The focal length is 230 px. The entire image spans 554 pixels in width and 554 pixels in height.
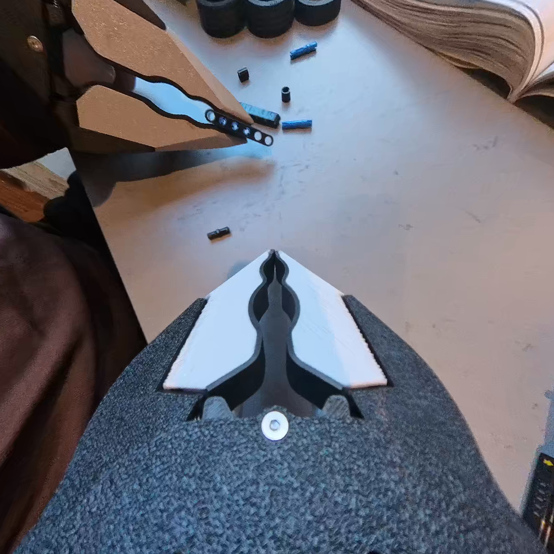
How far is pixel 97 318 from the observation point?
0.212m

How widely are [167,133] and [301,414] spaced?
19.6 centimetres

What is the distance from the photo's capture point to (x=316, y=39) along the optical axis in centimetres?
20.8

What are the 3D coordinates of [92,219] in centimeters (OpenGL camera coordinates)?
(-23.0, 7.2, -29.0)

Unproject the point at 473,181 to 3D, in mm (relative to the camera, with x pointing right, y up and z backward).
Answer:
(137, 67, -163)

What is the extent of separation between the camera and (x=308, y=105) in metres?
0.192

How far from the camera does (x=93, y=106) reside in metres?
0.136

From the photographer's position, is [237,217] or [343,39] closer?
[237,217]

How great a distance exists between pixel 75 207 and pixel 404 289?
1.266 ft

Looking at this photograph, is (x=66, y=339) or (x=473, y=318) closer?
(x=473, y=318)

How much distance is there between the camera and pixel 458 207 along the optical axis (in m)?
0.159

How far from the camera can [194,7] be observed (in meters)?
0.234

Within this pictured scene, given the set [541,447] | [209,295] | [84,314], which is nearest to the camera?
[209,295]

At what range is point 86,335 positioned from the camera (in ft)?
0.646

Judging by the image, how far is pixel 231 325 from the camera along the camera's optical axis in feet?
0.272

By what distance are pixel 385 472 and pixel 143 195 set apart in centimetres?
21.7

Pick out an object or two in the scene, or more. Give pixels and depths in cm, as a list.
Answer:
- beam [240,127]: 15.6 cm
- short black pin [218,233]: 16.7 cm

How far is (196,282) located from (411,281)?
0.476ft
